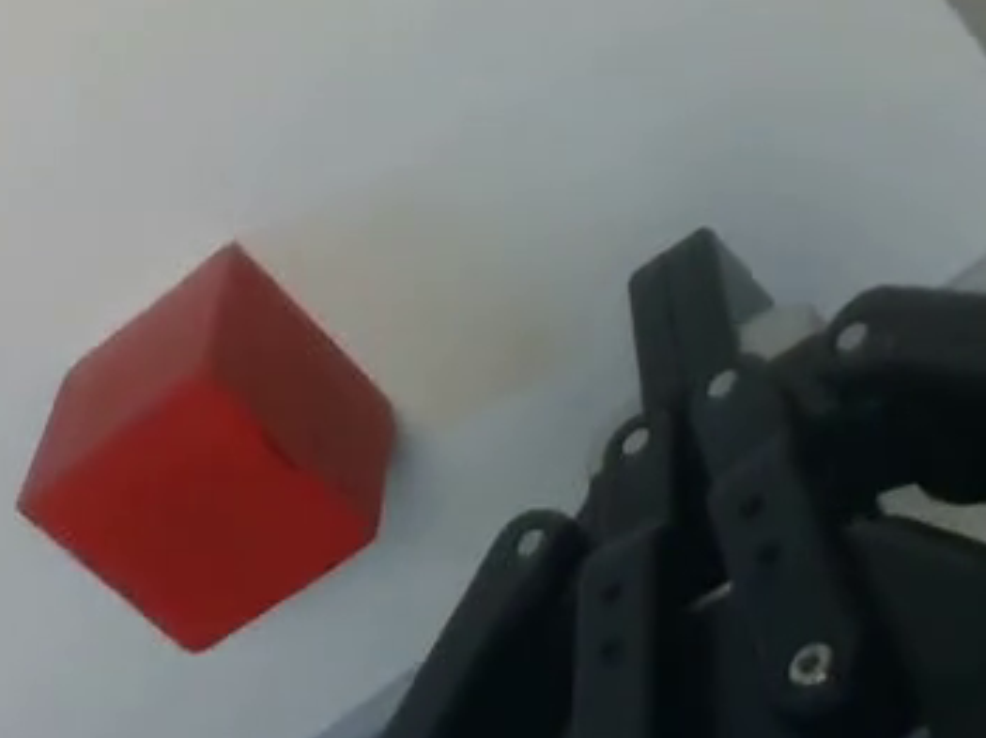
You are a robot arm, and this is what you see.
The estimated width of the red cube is three inches.
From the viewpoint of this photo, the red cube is twelve inches away.
